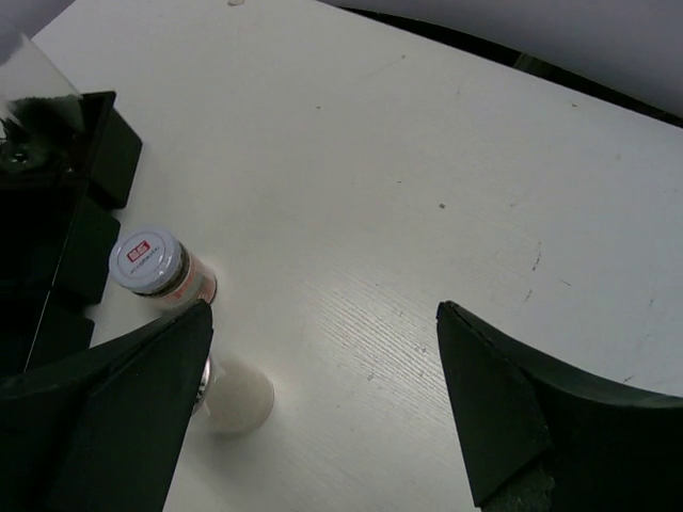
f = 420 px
Okay, how far behind point column 181, row 378 does point column 608, row 172 sit?
The gap is 323 mm.
Okay, how far behind point column 202, row 463 does point column 105, row 86 sit?
The gap is 216 mm.
Okay, how far behind point column 29, row 452 does point column 473, row 377 sit?
The gap is 47 mm.
Find the distance between point column 37, row 58 and the camera.
422 mm.
distance from point column 473, row 377 to point column 29, row 452?
Looks like 94 mm.
